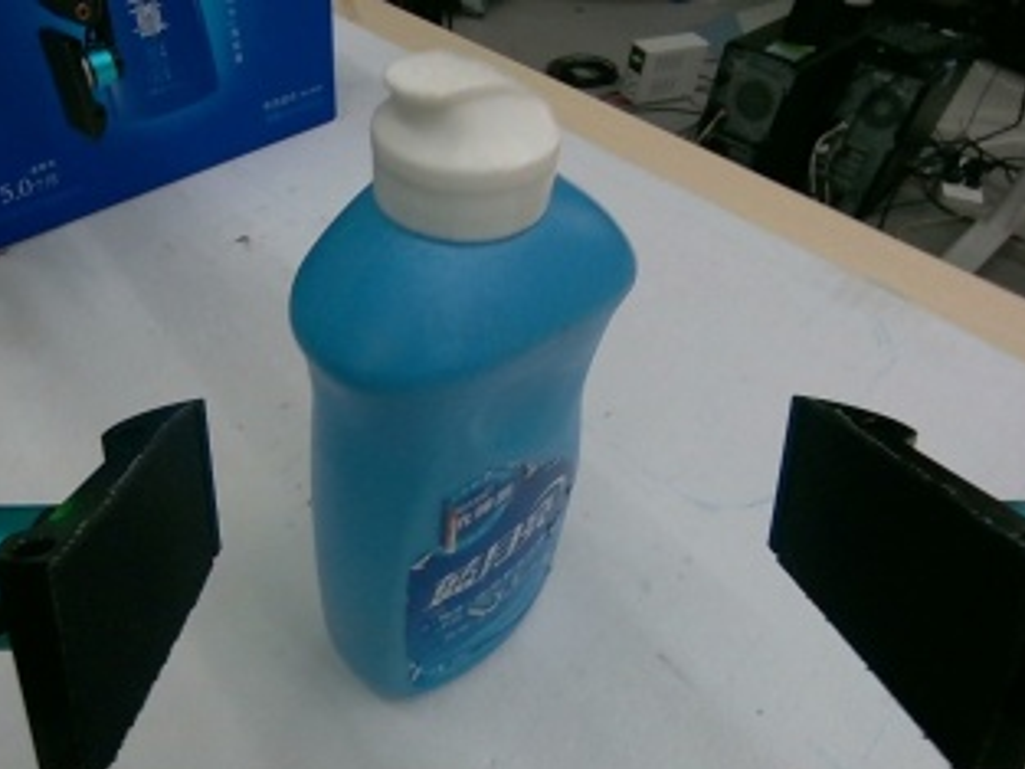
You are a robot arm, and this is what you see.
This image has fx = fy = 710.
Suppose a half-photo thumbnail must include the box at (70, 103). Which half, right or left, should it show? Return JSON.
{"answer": "left"}
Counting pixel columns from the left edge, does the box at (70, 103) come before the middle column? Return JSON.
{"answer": "yes"}
